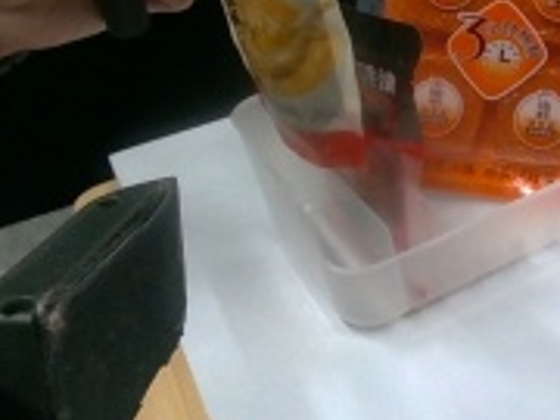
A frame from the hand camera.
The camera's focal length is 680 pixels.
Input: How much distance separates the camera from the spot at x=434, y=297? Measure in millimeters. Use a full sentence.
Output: Seen from the camera, the spot at x=434, y=297 lies at a depth of 370 mm.
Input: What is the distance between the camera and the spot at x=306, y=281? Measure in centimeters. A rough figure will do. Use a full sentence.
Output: The range from the camera to the spot at x=306, y=281 is 41 cm.
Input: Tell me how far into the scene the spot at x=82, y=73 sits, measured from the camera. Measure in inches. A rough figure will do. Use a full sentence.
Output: The distance from the camera to the spot at x=82, y=73 is 54 in.
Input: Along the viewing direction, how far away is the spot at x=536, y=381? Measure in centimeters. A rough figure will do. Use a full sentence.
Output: From the lens, the spot at x=536, y=381 is about 32 cm away.
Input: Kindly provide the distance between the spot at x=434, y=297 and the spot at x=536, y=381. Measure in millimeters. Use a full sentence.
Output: Going straight from the spot at x=434, y=297 to the spot at x=536, y=381 covers 74 mm.
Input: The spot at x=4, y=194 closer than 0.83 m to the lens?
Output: No
